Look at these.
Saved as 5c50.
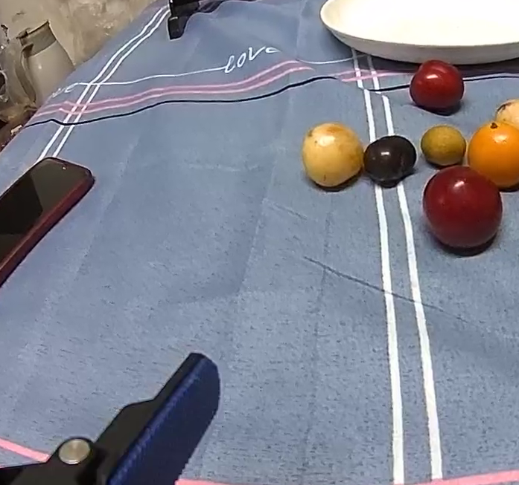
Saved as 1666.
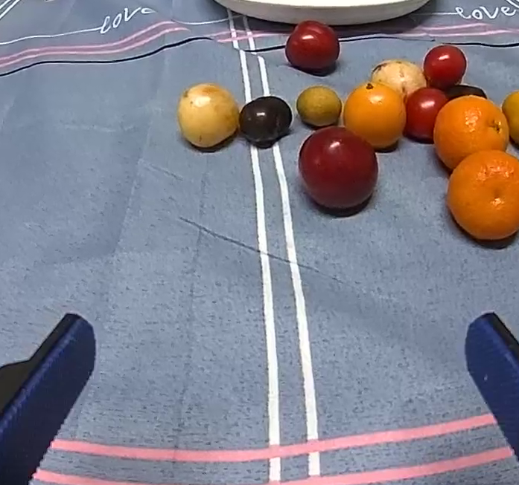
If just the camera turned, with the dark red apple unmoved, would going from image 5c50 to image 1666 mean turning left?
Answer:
No.
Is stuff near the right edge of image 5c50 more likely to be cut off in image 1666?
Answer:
No.
